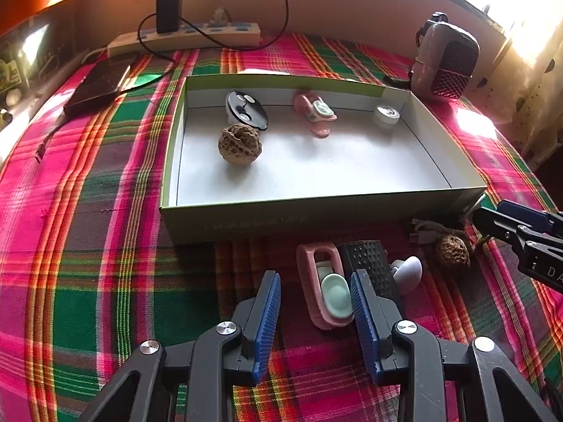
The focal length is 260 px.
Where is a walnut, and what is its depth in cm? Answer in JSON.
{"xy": [240, 145], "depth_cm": 16.7}
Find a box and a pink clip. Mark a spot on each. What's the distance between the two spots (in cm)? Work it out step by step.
Box: pixel (365, 174), depth ~ 21.1 cm
Pink clip: pixel (315, 113), depth ~ 21.5 cm
Gap across the image ~ 6.8 cm
Depth gap = 21.5 - 21.1 = 0.4 cm
Distance = sqrt(gap across the image**2 + depth gap**2) = sqrt(6.8**2 + 0.4**2) = 6.8 cm
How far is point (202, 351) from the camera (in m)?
0.064
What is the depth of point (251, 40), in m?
0.338
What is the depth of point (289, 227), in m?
0.152
